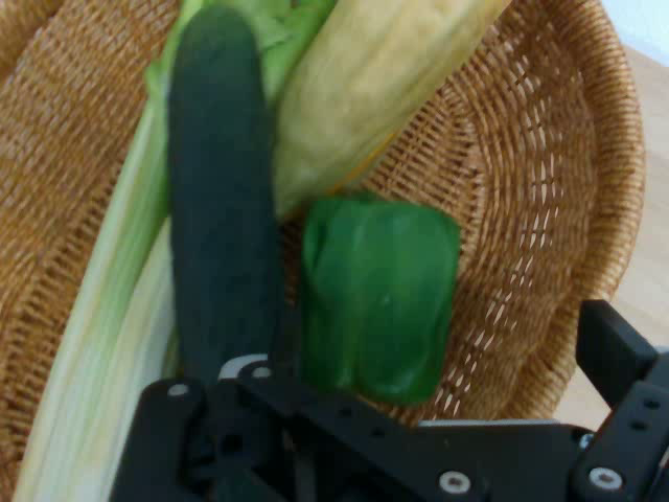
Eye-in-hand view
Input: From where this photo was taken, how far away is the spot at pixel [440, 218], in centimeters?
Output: about 24.5 cm
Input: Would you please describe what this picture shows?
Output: A black gripper is over a woven brown basket holding a green pepper, a long dark green vegetable, a pale yellowish vegetable and pale green stalks that look like celery.
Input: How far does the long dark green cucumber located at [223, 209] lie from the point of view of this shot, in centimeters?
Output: about 18.7 cm
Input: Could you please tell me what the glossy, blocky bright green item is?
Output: A green bell pepper.
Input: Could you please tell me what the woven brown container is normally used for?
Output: It is normally used for holding, storing or carrying things such as food.
